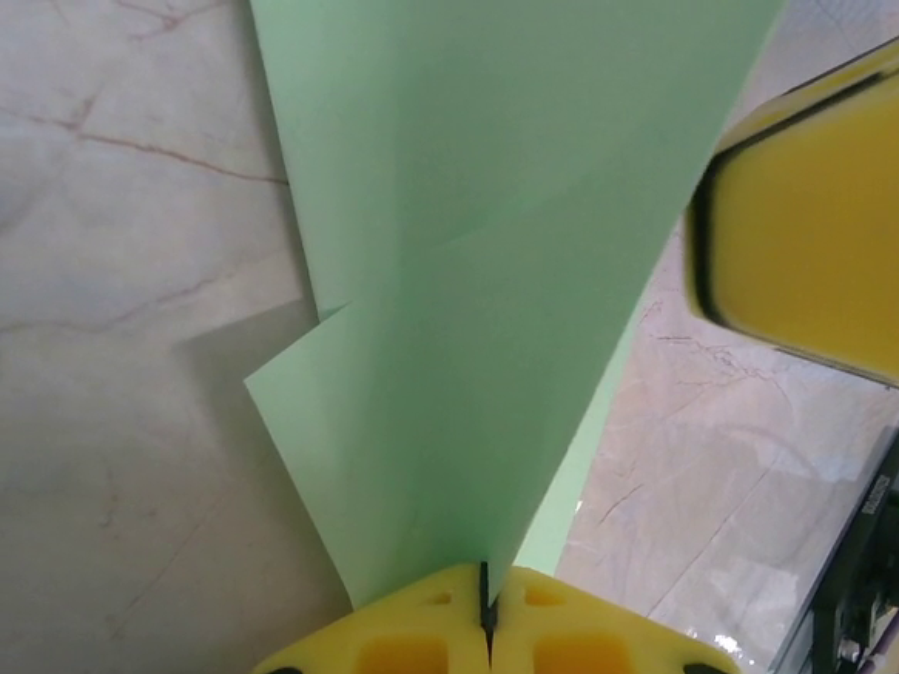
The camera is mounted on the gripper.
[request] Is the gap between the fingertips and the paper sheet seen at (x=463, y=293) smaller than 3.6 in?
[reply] yep
